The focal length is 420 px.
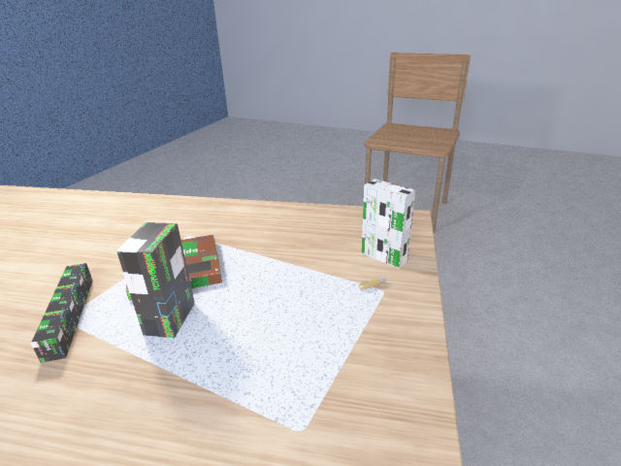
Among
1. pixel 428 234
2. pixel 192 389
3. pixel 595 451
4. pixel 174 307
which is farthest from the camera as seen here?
pixel 595 451

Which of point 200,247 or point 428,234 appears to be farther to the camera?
point 428,234

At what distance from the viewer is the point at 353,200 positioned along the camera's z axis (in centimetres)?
264.5

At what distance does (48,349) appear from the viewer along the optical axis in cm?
65.5

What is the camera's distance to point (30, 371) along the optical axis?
65.1 centimetres

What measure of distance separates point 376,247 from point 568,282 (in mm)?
1433

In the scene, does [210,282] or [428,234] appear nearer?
[210,282]

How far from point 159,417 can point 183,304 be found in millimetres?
206

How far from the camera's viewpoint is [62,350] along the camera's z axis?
0.663 metres

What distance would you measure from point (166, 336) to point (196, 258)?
0.203m

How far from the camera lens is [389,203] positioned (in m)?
0.806

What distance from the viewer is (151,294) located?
25.96 inches

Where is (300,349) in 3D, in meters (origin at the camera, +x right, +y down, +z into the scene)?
(-0.016, 0.188, 0.674)

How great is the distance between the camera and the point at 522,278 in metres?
1.901

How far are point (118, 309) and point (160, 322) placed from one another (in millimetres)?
137

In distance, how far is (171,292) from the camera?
2.239 ft

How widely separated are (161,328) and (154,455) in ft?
0.706

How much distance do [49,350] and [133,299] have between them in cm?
15.0

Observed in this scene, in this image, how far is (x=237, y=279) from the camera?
843mm

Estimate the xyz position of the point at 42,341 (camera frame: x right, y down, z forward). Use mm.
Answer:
(-416, 168, 645)

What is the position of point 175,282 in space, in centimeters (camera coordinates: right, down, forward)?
(-22.6, 8.2, 69.5)

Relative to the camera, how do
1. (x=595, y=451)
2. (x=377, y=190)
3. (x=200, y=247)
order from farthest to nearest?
1. (x=595, y=451)
2. (x=200, y=247)
3. (x=377, y=190)

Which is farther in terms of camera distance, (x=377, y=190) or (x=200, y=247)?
(x=200, y=247)
